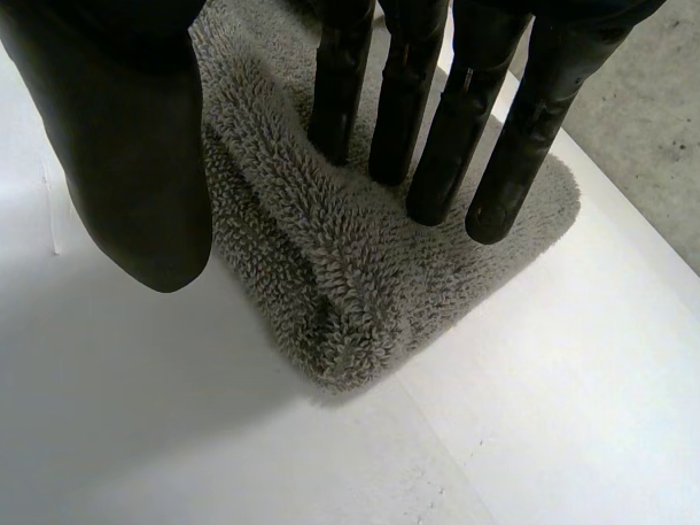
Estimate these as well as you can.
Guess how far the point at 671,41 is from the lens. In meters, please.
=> 0.511
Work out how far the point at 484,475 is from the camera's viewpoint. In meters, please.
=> 0.202
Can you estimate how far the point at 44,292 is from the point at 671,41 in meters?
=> 0.643
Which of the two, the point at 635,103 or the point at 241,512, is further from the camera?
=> point at 635,103
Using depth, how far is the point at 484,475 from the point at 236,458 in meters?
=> 0.113
